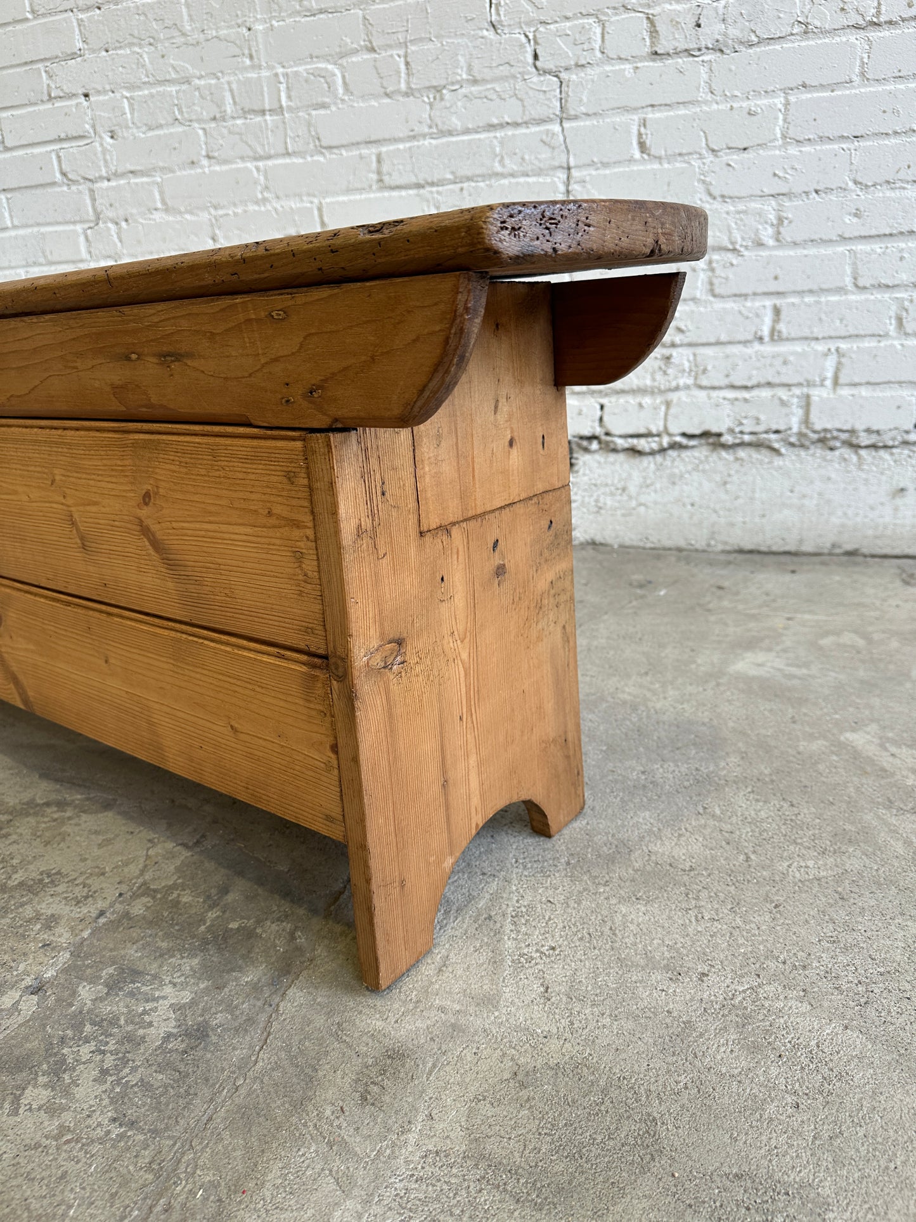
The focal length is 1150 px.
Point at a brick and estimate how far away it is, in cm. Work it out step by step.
Location: (784, 67)
Edge pixels: (710, 77), (857, 58)
Size in pixels = √((857 - 710)² + (77 - 58)²) = 148 px
True size ≈ 19.0 cm
Distance = focal length × true size / size in pixels = 1150 × 19.0 / 148 = 147.6 cm
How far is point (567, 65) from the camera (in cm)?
155.6
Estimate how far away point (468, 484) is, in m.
0.795
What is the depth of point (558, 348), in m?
0.858
